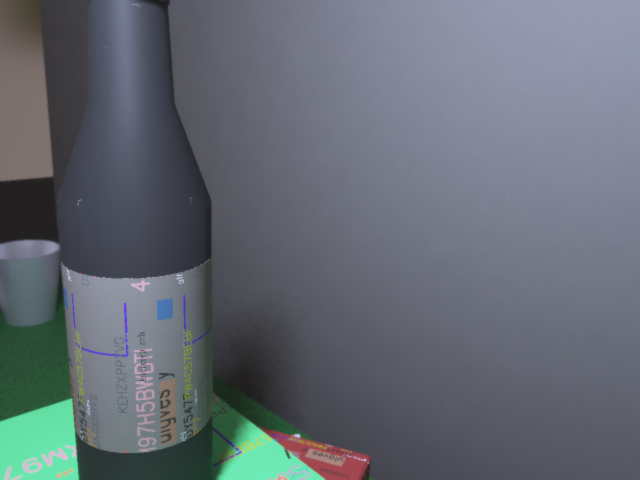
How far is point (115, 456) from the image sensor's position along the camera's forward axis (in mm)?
239

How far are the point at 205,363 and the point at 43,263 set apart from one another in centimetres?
43.4

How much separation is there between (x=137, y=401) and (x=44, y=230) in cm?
353.8

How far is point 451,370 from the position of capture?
44.0 cm

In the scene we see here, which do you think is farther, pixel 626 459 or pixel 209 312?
pixel 626 459

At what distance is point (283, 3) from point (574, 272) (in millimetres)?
323

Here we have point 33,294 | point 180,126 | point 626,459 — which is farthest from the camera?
point 33,294

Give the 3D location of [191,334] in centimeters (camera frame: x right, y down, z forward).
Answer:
(-5.2, 3.8, 23.9)

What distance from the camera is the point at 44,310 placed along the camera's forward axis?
633mm

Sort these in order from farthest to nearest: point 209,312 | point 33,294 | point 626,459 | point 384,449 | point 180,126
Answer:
point 33,294 → point 384,449 → point 626,459 → point 209,312 → point 180,126

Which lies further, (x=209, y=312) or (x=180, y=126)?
(x=209, y=312)

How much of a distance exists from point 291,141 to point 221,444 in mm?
290

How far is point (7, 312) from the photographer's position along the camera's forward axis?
0.623m

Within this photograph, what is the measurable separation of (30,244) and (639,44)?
2.020ft

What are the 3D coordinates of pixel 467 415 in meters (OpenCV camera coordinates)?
(0.109, 0.130, 0.436)

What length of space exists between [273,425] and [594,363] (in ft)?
0.806

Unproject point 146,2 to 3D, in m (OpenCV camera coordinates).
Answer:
(-0.062, -0.085, 0.210)

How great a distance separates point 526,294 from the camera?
0.386m

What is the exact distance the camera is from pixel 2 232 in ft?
10.969

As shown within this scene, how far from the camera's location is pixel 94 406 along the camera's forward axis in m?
0.235

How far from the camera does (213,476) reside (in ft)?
0.941

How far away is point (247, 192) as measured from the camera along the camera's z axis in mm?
581
